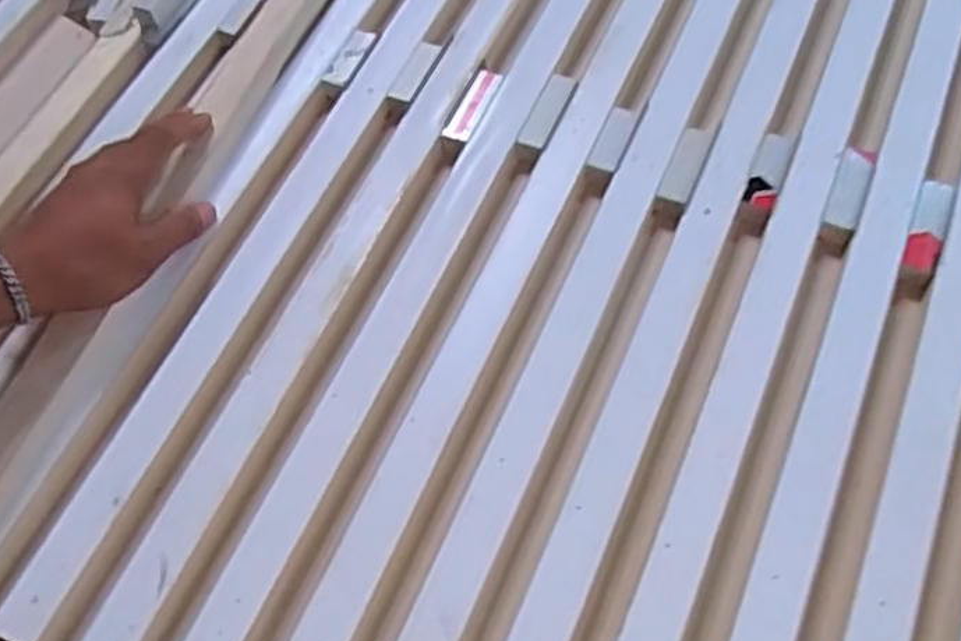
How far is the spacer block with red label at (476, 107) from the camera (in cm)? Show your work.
Opposite edges: (494, 72), (451, 143)
Physical size ≈ 5.8 cm
Apparent size = sqrt((494 - 451)^2 + (143 - 72)^2) = 83 px
Focal length ≈ 910 px
Depth = focal length * physical size / apparent size = 910 * 5.8 / 83 = 63.6 cm
